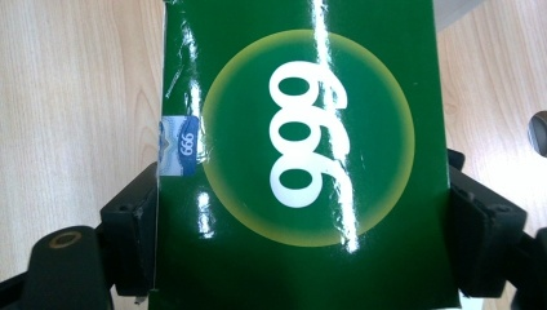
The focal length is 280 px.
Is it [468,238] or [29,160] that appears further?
[29,160]

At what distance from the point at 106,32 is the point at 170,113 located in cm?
21.5

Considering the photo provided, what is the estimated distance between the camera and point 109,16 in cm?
23.6

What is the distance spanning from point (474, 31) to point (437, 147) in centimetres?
29.2

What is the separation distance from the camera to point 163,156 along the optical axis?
0.075 m

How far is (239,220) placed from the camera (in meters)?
0.074

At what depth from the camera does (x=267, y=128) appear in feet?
0.250

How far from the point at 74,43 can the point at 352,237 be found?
26.8cm

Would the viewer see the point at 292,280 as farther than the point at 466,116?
No

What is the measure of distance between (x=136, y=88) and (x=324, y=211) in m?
0.216

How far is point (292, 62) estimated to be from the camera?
7.8 cm

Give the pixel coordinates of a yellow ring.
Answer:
(303, 129)

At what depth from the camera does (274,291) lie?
0.072m

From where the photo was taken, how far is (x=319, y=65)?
0.255 ft

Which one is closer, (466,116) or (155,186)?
(155,186)

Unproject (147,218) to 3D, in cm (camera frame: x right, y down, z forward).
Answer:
(-3.1, 1.6, 6.9)

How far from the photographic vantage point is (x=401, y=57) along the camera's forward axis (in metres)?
0.078

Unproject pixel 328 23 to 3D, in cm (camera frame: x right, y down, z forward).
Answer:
(1.6, -3.7, 7.9)
